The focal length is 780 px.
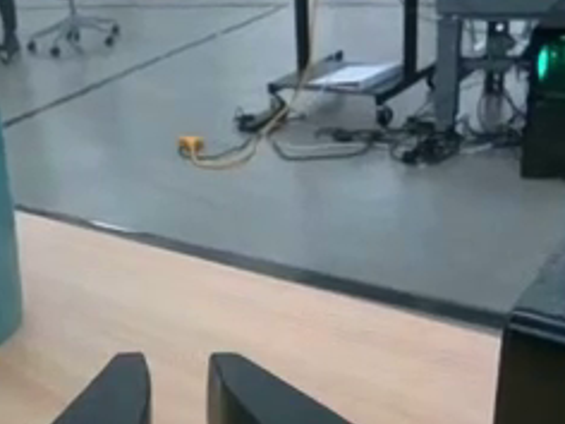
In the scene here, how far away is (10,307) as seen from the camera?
1.158 feet

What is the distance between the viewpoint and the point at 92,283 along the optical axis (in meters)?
0.400

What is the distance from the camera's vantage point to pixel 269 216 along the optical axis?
99.56 inches

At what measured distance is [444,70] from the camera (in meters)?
2.952

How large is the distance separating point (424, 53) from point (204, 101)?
0.954 m

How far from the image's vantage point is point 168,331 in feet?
1.164

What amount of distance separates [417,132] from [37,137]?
5.265 ft

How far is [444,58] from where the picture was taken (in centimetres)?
294.1

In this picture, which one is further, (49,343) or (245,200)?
(245,200)

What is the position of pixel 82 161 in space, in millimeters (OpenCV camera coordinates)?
(-803, -206, 3067)

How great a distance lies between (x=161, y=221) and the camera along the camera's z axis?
2.556 meters

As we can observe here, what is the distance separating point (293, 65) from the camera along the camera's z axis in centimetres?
394.4

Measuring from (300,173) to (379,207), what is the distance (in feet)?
1.249

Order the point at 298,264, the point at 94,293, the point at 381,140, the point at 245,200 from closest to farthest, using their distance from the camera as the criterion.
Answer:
the point at 94,293, the point at 298,264, the point at 245,200, the point at 381,140

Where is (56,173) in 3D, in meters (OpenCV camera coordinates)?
(-0.888, -0.155, 2.979)

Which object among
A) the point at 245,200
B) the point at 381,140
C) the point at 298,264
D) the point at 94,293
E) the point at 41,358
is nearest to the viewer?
the point at 41,358

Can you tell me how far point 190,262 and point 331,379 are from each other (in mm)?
126

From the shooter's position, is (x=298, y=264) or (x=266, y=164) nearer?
(x=298, y=264)

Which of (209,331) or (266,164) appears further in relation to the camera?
(266,164)

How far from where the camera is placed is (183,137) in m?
3.236

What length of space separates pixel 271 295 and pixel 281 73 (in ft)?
11.629

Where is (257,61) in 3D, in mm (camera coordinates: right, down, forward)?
(-144, -766, 4071)

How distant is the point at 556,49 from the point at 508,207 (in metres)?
0.500
